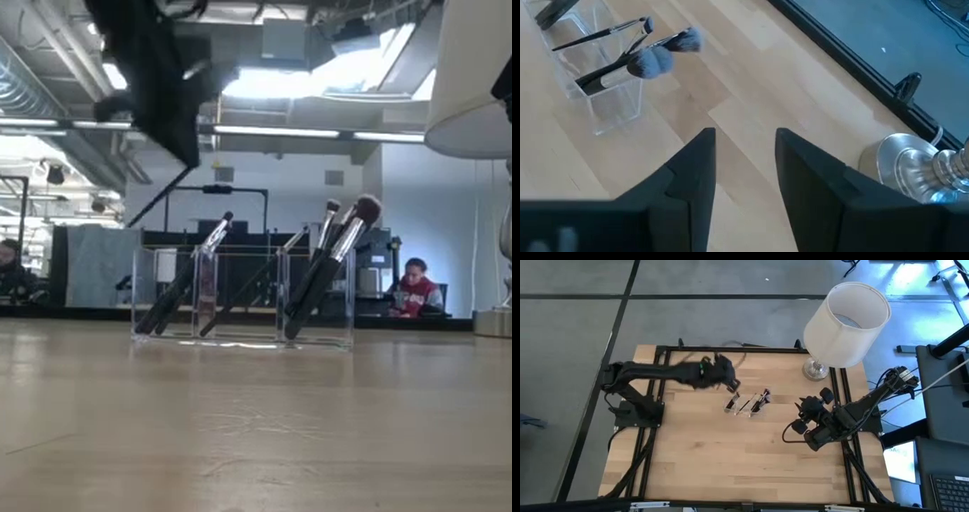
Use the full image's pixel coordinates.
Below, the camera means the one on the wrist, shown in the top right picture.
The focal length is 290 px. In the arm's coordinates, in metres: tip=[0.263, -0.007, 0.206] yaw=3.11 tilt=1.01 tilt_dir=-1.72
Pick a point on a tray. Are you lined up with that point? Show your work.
Tray: pixel (571, 57)
Where the gripper would land, going straight down: (691, 245)
Offset right in the image: about -0.163 m
Offset up in the image: about 0.198 m
Image right, in the arm's axes = (cos(yaw), sin(yaw)) = (cos(3.11), sin(3.11)) = (-1.000, 0.032)
Image up, in the arm's axes = (-sin(yaw), cos(yaw)) = (-0.032, -1.000)
Move = offset right * image right + offset up * image up = -0.163 * (-1.000, 0.032) + 0.198 * (-0.032, -1.000) = (0.157, -0.203) m
Target = tip + move = (0.263, -0.007) + (0.157, -0.203) = (0.420, -0.210) m
Length of the move = sqrt(0.157^2 + (-0.203)^2) = 0.257 m
Lined up (within 0.02 m)? 0.257 >= 0.02, so no
